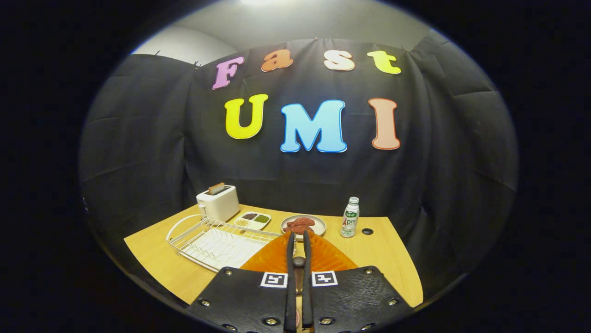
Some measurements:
Estimate how far the black hole cover seen at (367,231) lies from the small bottle seen at (350,218) in the physical scene.
6.5 inches.
What's the depth of the small bottle seen at (350,218) in this frame?
20.5 inches.
distance from camera to the black hole cover seen at (367,231)?
22.7 inches.
How far into the scene is the wooden table seen at (387,249), counting from the camera?
16.7 inches.
When you look at this photo, can you tell me which of the two, the white toaster seen at (218,201) or the spot at (354,189), is positioned farther away from the camera that took it?
The spot at (354,189).
Depth of the spot at (332,70) from the viewer?
25.4 inches.
Find the real distance, not the image one, between the wooden table seen at (387,249) and the white toaster seen at (218,201).
29.5 inches.
The spot at (405,253) to the spot at (184,94), how far?
68.0 inches.
